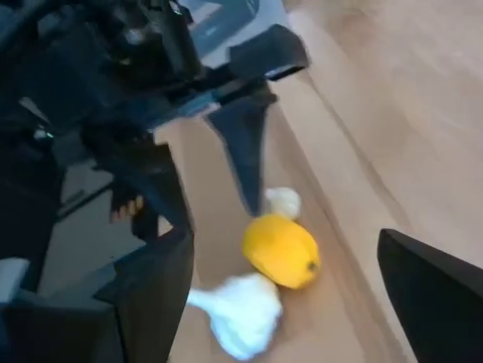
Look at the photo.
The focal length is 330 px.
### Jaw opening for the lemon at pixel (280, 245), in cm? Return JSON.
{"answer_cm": 6}

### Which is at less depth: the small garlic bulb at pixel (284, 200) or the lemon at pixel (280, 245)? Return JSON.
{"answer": "lemon"}

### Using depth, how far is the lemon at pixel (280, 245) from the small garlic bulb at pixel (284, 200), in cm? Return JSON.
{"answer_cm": 6}

